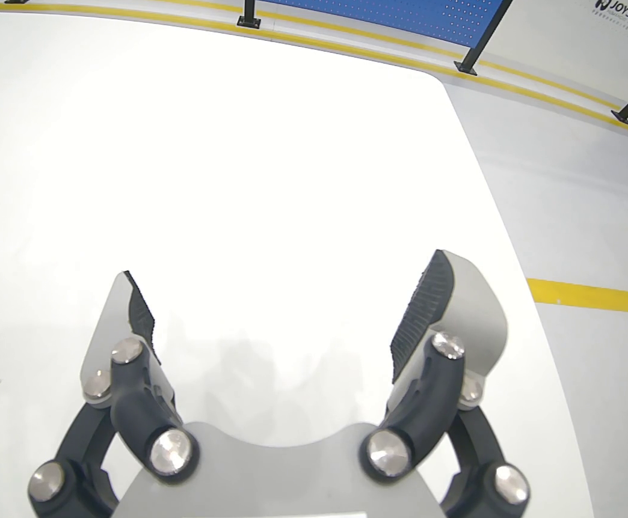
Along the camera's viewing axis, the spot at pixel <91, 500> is 60 mm out.
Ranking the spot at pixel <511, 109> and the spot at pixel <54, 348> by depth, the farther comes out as the spot at pixel <511, 109>.
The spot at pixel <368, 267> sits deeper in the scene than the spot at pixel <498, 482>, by 174 mm.
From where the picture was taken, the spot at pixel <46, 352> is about 162 mm away.
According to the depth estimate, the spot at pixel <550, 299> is 1285 mm from the camera.
